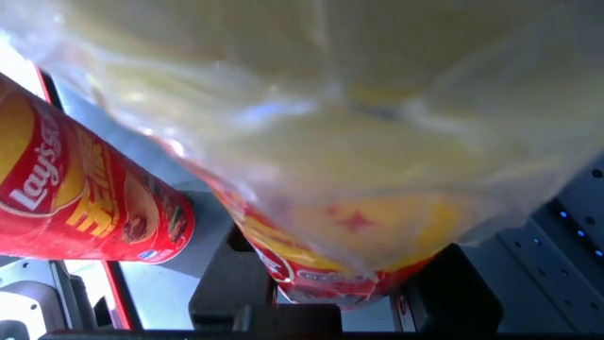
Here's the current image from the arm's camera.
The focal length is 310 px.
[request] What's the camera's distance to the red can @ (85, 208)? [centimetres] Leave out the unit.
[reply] 14.2
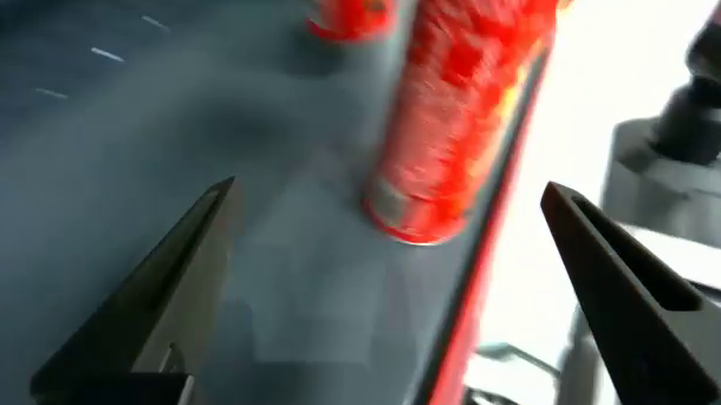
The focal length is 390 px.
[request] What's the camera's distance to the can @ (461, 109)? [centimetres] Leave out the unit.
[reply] 15.2
